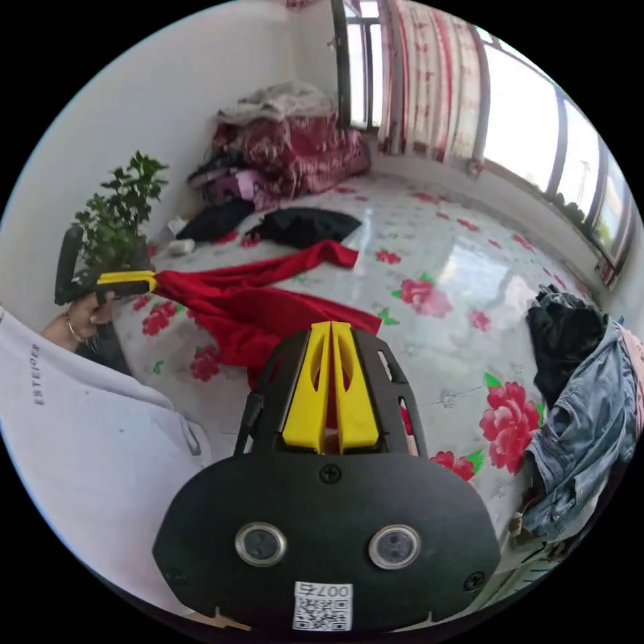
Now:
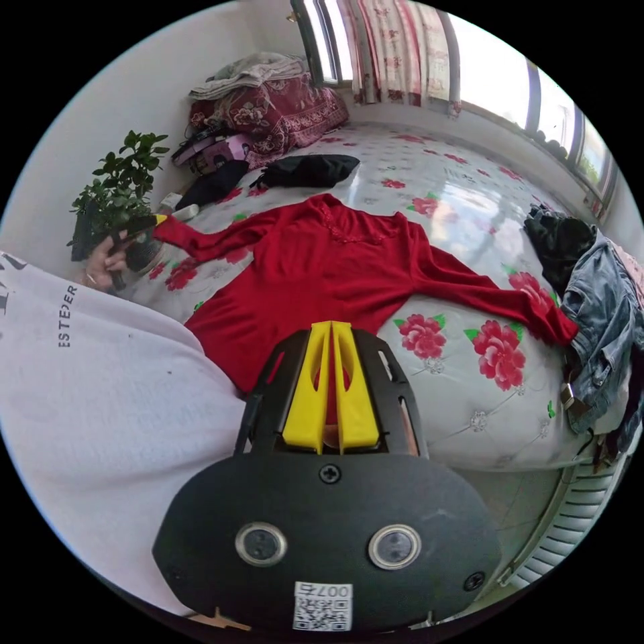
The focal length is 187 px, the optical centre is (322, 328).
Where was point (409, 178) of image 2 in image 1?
[408, 250]
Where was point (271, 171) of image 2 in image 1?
[267, 223]
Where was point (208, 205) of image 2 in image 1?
[204, 244]
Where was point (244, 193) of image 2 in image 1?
[238, 240]
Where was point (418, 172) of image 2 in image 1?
[421, 242]
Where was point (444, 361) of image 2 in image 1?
hidden
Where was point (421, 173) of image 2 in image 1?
[424, 243]
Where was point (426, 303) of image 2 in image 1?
hidden
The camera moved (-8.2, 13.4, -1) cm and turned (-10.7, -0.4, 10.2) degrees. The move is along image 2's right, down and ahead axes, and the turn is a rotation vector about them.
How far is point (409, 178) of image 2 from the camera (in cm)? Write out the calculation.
In image 1: (408, 250)
Lens distortion: too large to triangulate
Depth ≈ 51.3 cm
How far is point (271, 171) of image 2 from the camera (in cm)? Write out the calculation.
In image 1: (267, 223)
Lens distortion: too large to triangulate
Depth ≈ 53.7 cm
